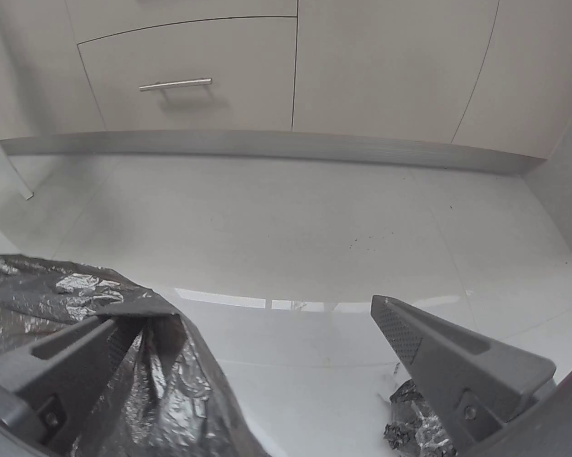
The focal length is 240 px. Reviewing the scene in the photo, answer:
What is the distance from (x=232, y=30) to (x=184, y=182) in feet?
1.133

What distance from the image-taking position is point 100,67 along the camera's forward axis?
0.317m

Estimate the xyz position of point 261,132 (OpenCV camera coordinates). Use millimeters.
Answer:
(-54, -222, 519)

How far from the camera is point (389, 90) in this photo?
1.260 feet

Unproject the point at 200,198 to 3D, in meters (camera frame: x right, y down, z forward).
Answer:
(-0.185, -0.062, 0.486)

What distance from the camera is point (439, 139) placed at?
466 mm

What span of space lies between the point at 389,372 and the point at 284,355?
0.493ft

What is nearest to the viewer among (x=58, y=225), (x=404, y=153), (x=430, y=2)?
(x=430, y=2)

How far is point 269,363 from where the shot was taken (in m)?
0.311

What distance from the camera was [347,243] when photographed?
44.0 centimetres

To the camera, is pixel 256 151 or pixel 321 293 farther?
pixel 256 151

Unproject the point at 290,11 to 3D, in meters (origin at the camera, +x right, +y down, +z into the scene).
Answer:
(0.019, -0.336, 0.277)

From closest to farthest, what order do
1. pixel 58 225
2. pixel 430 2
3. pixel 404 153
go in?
pixel 430 2 → pixel 58 225 → pixel 404 153

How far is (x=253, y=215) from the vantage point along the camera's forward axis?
46.7 cm

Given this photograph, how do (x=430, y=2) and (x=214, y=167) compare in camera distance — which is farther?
(x=214, y=167)

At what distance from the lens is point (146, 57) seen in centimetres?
31.8

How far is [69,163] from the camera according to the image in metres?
0.529

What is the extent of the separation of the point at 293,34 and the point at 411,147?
40.4cm

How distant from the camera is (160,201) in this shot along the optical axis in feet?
1.544

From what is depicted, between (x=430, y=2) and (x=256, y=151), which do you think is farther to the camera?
(x=256, y=151)

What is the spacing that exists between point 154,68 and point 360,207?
1.658 ft

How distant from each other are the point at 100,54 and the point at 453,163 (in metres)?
0.909

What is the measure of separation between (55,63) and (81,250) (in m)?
0.430
